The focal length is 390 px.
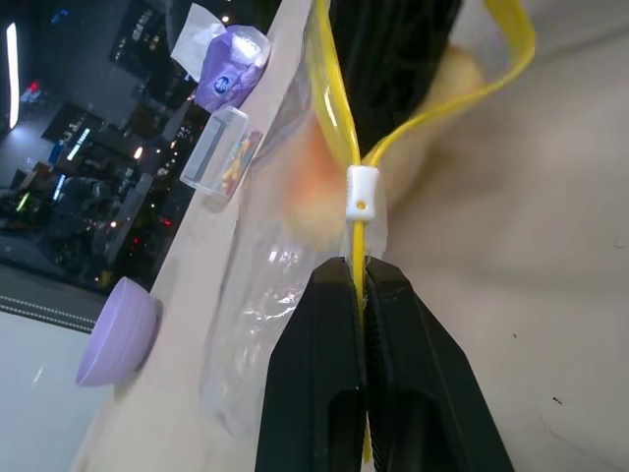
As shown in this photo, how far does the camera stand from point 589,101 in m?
0.128

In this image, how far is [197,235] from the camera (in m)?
0.552

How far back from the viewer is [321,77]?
0.339 feet

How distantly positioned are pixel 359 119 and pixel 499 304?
7.5cm

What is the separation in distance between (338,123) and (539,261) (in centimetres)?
7.6

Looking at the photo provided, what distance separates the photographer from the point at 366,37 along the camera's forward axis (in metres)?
0.099

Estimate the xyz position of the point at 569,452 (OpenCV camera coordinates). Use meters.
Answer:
(0.062, 0.052, 0.094)

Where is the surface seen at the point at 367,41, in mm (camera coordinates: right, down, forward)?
(13, -51, 100)

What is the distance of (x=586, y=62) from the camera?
5.31 inches

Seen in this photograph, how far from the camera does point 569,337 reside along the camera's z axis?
104 mm

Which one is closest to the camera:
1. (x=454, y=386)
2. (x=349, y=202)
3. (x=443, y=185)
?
(x=454, y=386)

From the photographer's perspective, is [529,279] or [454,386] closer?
[454,386]

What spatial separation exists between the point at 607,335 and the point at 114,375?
483mm

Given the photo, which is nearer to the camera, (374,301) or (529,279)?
(374,301)

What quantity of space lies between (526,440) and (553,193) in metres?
0.075

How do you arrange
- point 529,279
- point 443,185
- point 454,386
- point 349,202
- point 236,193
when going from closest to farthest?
point 454,386 → point 349,202 → point 529,279 → point 443,185 → point 236,193

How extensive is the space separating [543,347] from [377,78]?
0.288 ft

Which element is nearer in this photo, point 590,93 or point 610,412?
point 610,412

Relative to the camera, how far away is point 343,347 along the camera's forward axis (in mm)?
64

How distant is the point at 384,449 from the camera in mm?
65

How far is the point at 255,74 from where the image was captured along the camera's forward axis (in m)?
0.592

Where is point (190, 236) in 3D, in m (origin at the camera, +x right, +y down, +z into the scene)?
(-0.191, -0.004, 0.594)

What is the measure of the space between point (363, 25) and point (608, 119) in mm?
84
